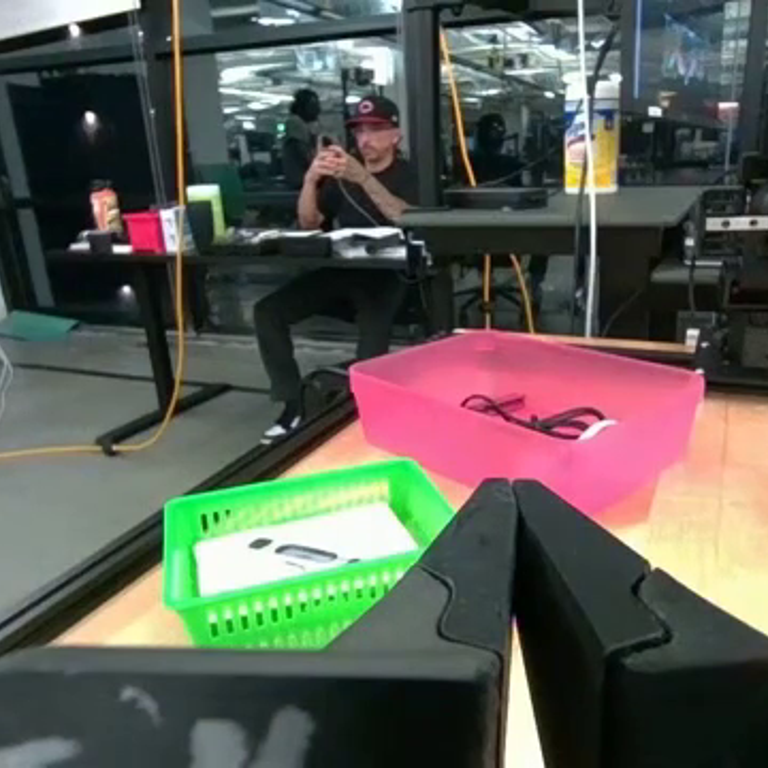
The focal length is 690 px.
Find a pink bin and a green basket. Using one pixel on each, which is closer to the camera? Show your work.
Pink bin: at (602, 374), depth ~ 62.8 cm
Green basket: at (284, 615), depth ~ 33.6 cm
Compare the depths: 33.6 < 62.8
Answer: green basket
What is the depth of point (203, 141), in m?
3.867
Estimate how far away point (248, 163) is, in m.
3.820
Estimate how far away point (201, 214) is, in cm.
230.4
